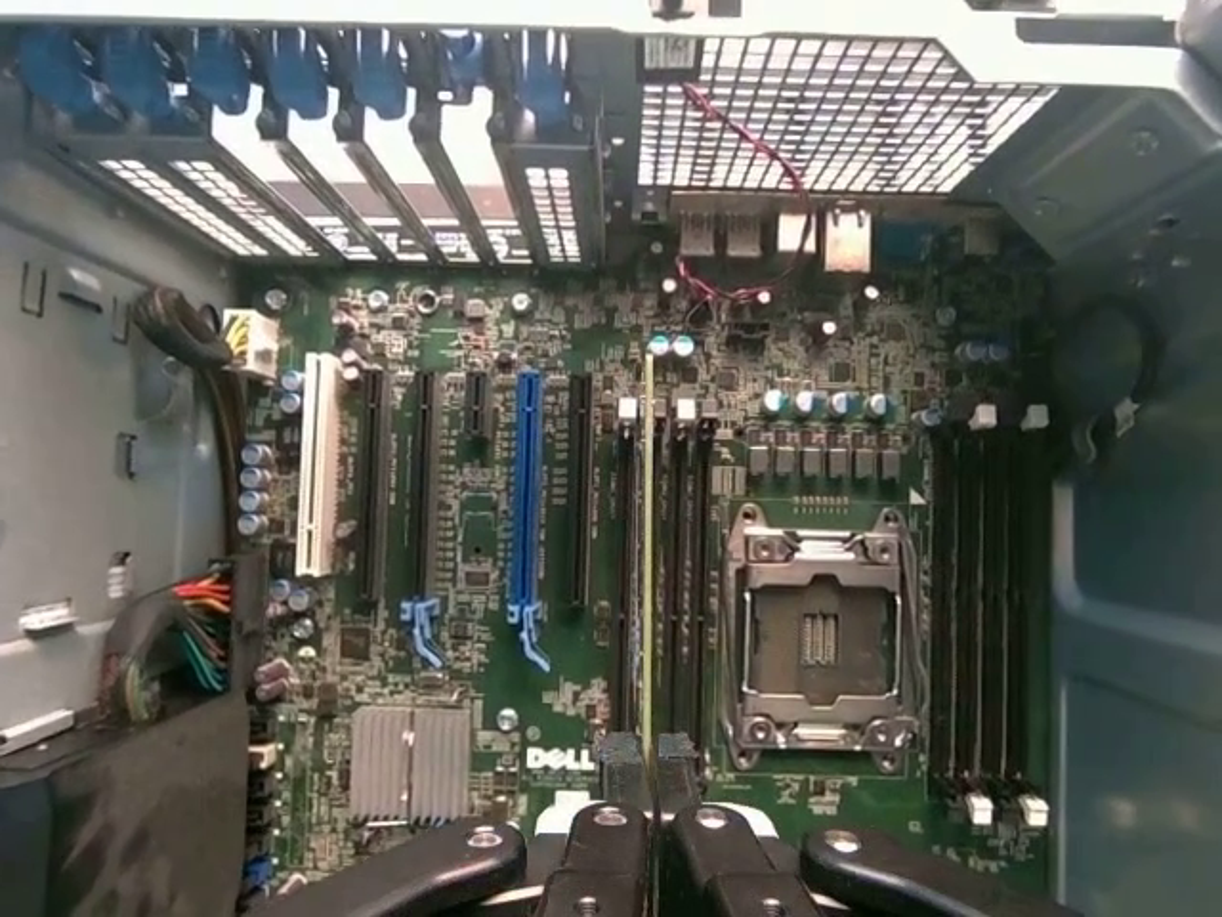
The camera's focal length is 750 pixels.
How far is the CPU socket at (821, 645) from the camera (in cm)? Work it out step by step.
True span ≈ 8.4 cm
Endpoints: (819, 749), (825, 532)
Span in the image = √((825 − 819)² + (749 − 532)²) = 217 px
Depth = focal length × true span / span in the image = 750 × 8.4 / 217 = 29.0 cm
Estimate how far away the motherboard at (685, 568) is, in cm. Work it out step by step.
True span ≈ 30.4 cm
Endpoints: (274, 573), (1038, 565)
Span in the image = √((1038 − 274)² + (573 − 565)²) = 764 px
Depth = focal length × true span / span in the image = 750 × 30.4 / 764 = 29.8 cm
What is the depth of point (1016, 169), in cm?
23.8
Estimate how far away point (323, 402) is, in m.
0.290
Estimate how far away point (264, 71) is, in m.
0.192
